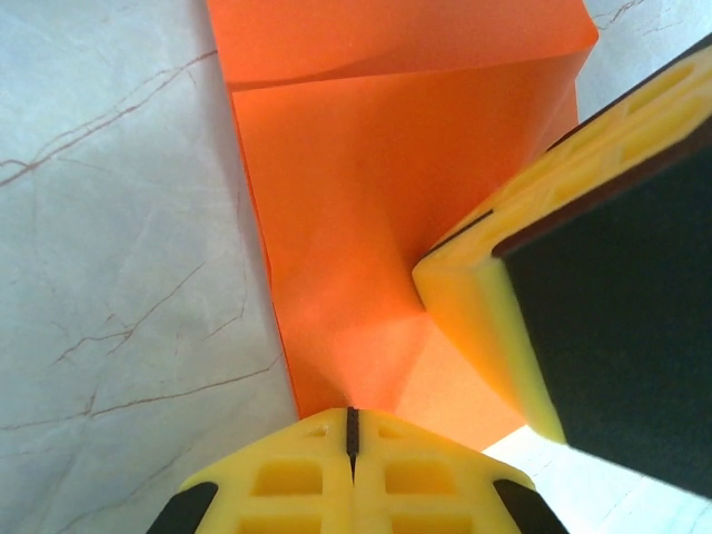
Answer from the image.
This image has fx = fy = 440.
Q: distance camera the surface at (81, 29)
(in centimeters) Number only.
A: 6.5
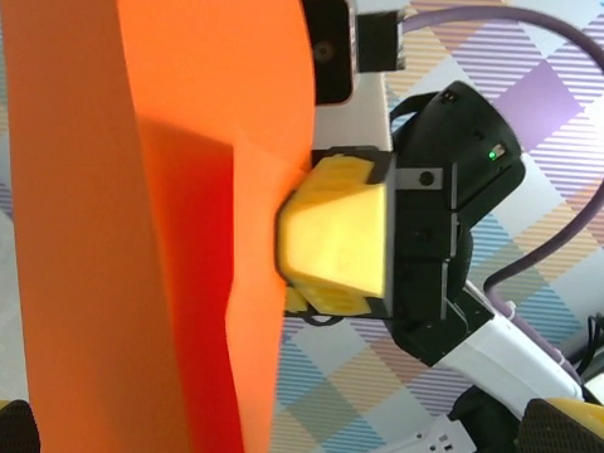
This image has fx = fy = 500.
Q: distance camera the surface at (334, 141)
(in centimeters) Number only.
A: 20.6
